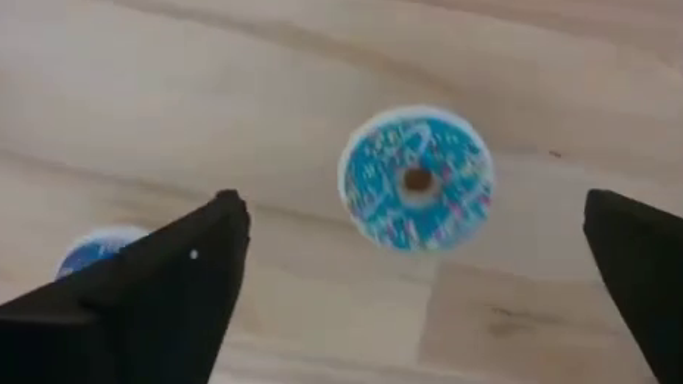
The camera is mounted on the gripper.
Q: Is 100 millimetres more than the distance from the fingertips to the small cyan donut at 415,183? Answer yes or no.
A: yes
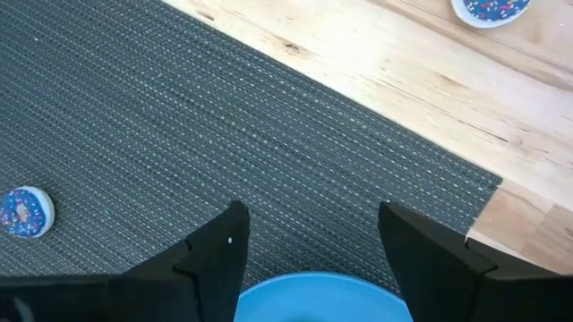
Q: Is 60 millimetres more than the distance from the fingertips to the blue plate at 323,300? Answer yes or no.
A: no
